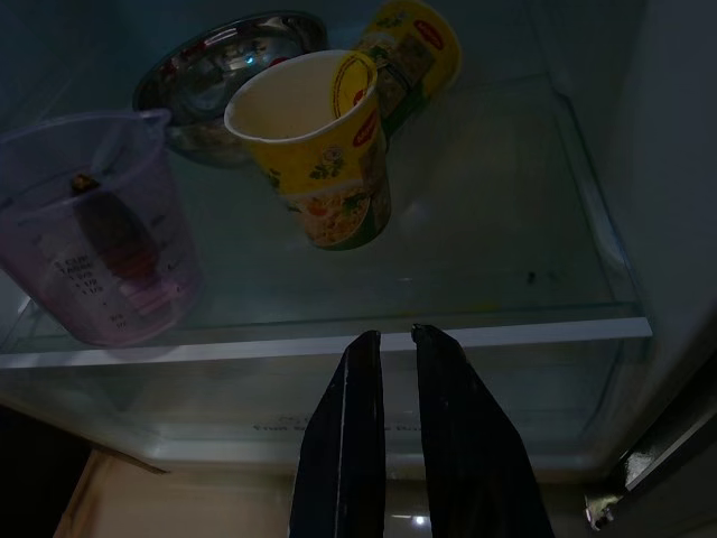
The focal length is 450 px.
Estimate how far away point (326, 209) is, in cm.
27.8
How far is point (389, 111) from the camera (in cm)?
32.8
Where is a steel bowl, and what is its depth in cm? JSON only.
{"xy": [193, 83], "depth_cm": 40.6}
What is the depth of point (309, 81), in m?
0.286
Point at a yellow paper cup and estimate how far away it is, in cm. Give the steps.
Position in the image: (305, 117)
Edges: (295, 58), (318, 246)
Size in pixels = √((318 - 295)² + (246 - 58)²) = 189 px
Actual size ≈ 12.2 cm
Distance from the camera = focal length × actual size / size in pixels = 450 × 12.2 / 189 = 29.0 cm
